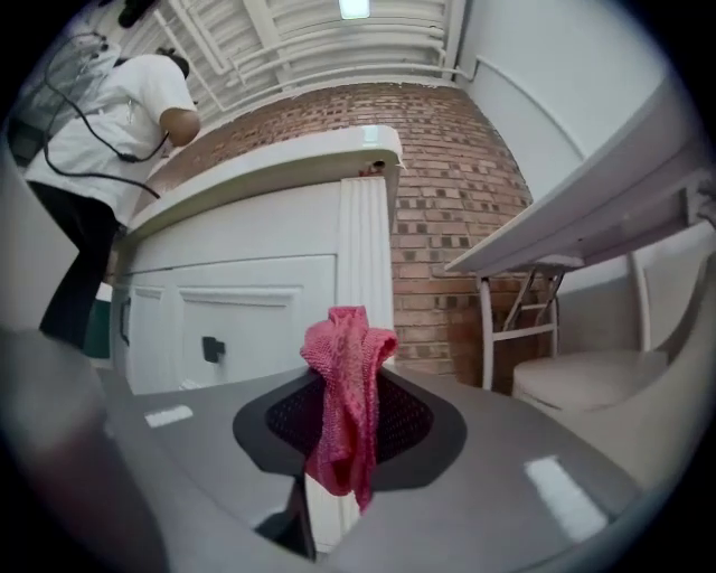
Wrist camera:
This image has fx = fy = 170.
Distance between the point at (254,309) and the point at (225,174) please
[1] 7.3 in
[2] 3.8 in
Answer:
1
Depth to the cloth near (346,391), please.
[1] 3.2 in
[2] 6.1 in
[3] 1.7 in
[4] 11.8 in
Answer:
1
Nearer to camera: the point at (439,210), or the fluted post near (365,246)?
[1] the fluted post near (365,246)
[2] the point at (439,210)
Answer:
1
Determine whether the point at (250,200) is positioned at a distance of less than 3.3 in from the camera.
[1] No
[2] Yes
Answer:
1
Is the point at (254,309) more remote from the camera than the point at (404,337)?
[1] Yes
[2] No
Answer:
2
I need the actual distance from the point at (247,339) to the cloth near (346,391), not the on-screen one.
[1] 5.7 in
[2] 4.0 in
[3] 11.2 in
[4] 8.0 in
Answer:
1
